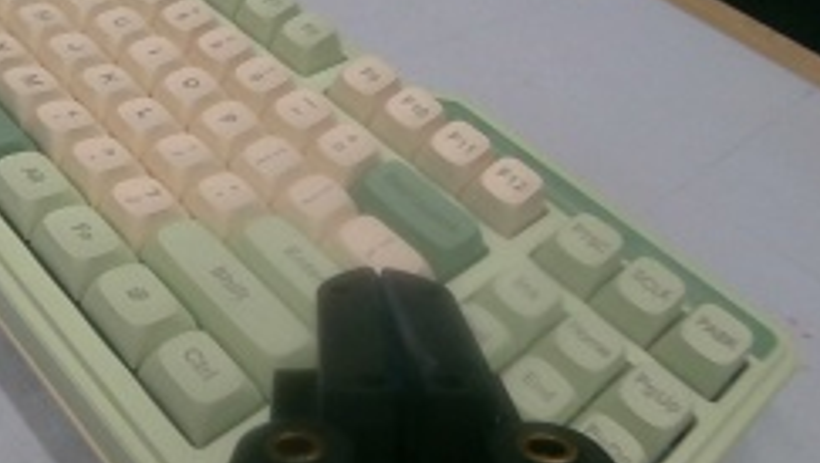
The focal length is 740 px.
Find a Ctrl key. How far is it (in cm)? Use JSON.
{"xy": [204, 390], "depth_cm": 15.1}
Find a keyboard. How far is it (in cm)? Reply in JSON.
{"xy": [160, 153], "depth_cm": 19.4}
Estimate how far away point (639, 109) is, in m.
0.319
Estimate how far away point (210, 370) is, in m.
0.154
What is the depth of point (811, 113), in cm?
34.7
